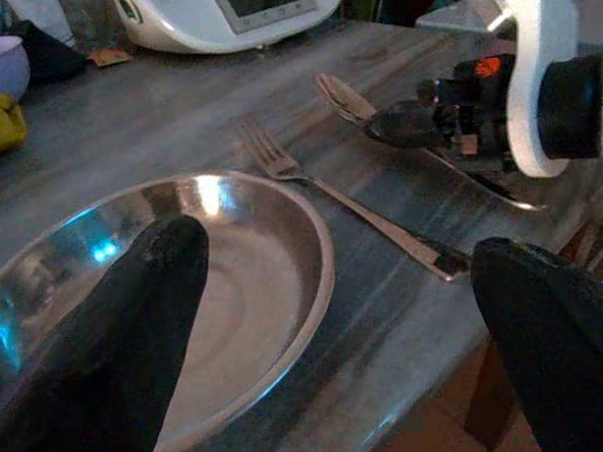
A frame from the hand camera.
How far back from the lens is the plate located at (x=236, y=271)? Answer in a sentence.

The estimated depth of the plate located at (x=236, y=271) from the camera is 21 centimeters.

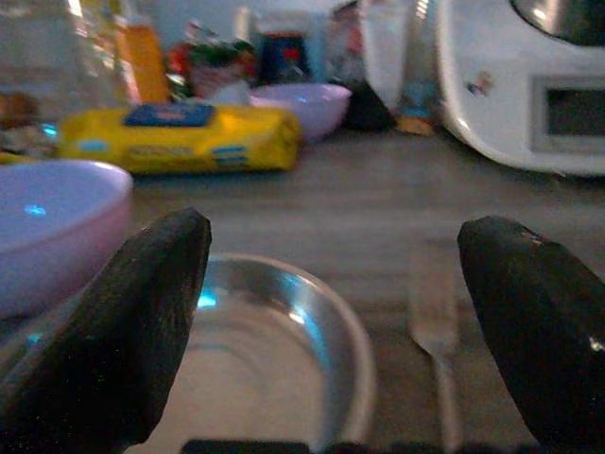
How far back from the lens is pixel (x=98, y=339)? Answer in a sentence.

The estimated depth of pixel (x=98, y=339) from the camera is 6 centimeters.

